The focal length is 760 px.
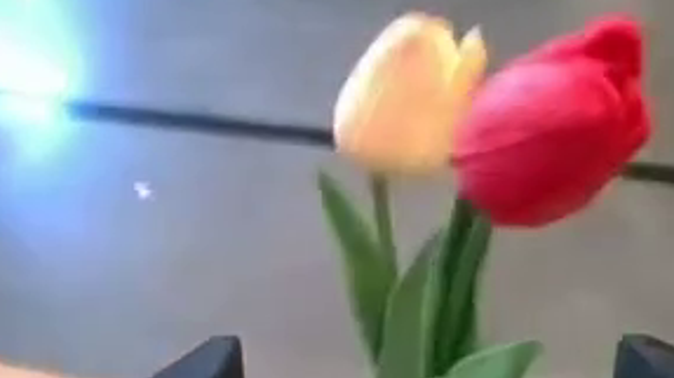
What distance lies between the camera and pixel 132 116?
2.269m

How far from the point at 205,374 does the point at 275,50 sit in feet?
7.986

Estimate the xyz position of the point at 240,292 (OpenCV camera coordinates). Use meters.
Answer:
(-0.214, 0.234, 1.720)

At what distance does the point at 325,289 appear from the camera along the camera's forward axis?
1.704 meters

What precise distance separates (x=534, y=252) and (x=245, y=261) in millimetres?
668

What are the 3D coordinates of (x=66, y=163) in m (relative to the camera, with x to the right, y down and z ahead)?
(-0.731, -0.067, 2.118)

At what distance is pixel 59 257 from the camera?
185.4 centimetres

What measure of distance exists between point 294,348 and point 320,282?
18.6 cm

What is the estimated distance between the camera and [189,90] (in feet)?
7.668

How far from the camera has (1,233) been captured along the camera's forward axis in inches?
75.92

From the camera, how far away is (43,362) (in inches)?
63.74

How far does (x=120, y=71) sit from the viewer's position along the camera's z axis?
2.442 meters

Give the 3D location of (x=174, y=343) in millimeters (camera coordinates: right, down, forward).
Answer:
(-343, 331, 1626)

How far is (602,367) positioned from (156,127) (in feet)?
4.502

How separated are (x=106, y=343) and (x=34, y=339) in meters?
0.165

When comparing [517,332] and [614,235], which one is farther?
[614,235]

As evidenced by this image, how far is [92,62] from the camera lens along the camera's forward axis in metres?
2.500

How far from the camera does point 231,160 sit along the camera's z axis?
2.072m

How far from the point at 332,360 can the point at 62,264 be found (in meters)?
0.718
